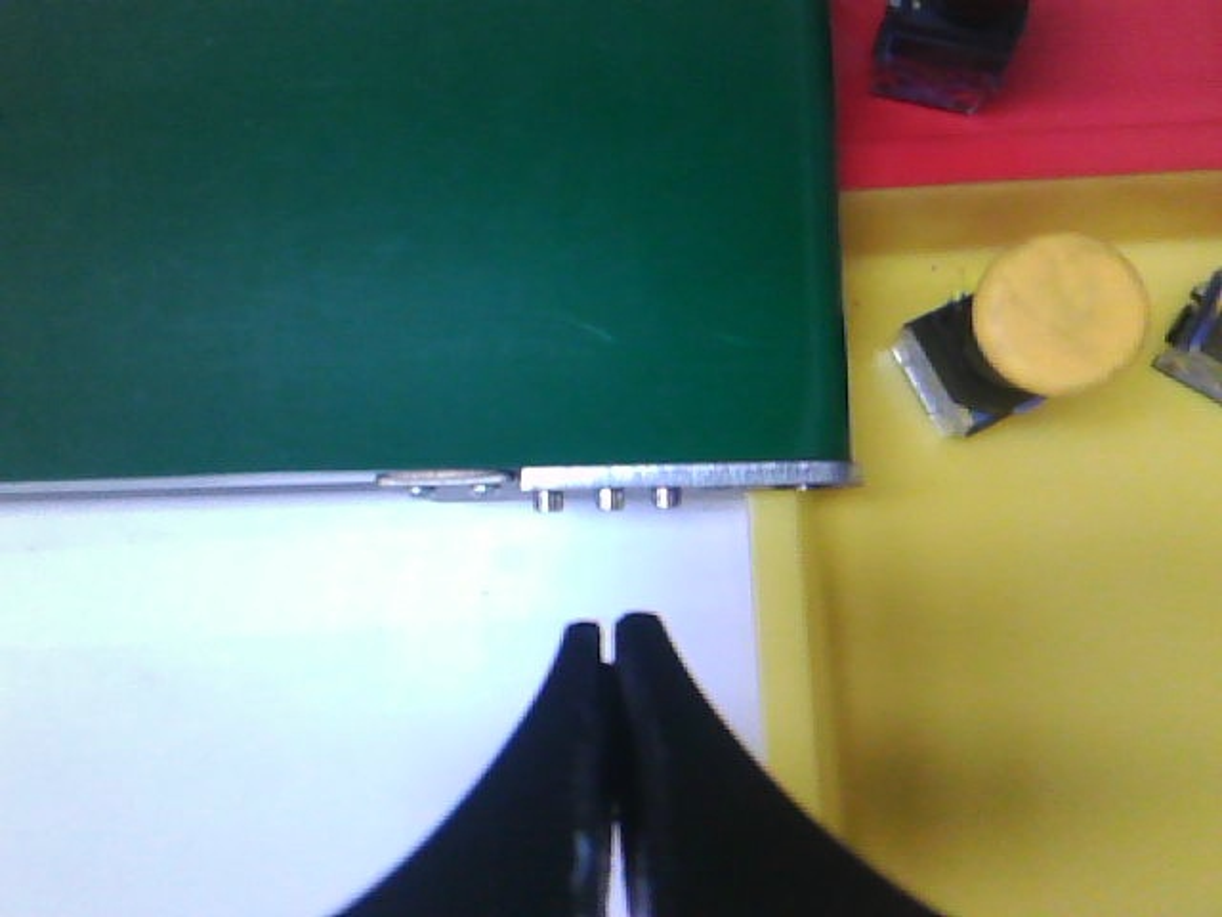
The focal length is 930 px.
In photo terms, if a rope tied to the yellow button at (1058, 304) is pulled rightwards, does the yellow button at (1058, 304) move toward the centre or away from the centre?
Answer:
Away from the centre
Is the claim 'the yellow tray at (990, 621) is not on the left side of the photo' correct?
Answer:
Yes
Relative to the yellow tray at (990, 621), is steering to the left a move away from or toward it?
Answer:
Away from
